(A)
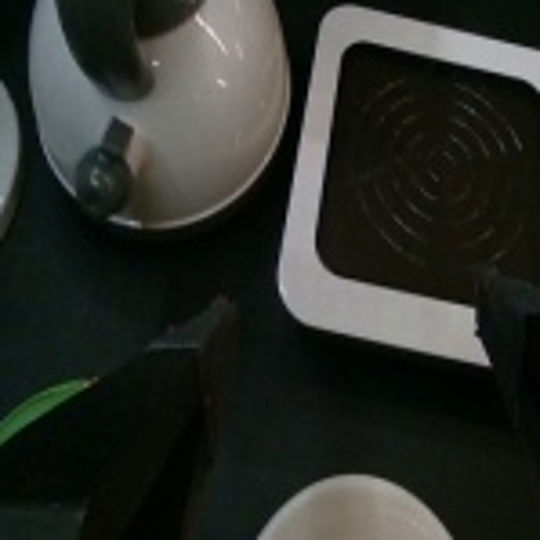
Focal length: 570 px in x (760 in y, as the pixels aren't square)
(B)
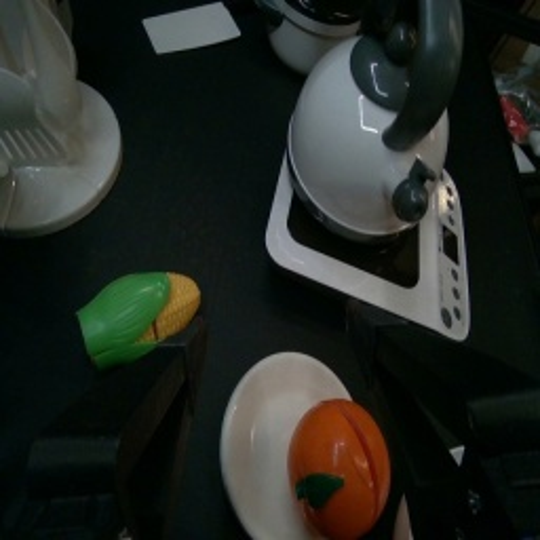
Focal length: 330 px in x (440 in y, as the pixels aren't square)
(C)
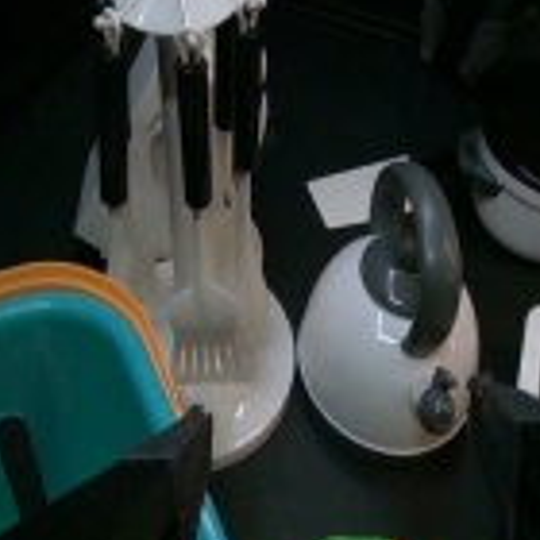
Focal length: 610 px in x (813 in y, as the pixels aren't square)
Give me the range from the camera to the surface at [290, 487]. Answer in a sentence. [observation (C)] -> The distance between the camera and the surface at [290, 487] comes out to 35.4 cm.
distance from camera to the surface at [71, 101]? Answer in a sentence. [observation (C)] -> In camera coordinates, the surface at [71, 101] has a depth of 57.3 cm.
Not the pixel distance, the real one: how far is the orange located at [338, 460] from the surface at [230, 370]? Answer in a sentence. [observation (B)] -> In the real scene, the orange located at [338, 460] and the surface at [230, 370] are separated by 9.9 cm, point to point.
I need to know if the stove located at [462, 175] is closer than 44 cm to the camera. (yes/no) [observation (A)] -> Yes
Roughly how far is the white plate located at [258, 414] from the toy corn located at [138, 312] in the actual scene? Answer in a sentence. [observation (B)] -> Measured in 3D, the distance from the white plate located at [258, 414] to the toy corn located at [138, 312] is 9.4 cm.
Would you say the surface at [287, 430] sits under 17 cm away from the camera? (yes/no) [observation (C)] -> No
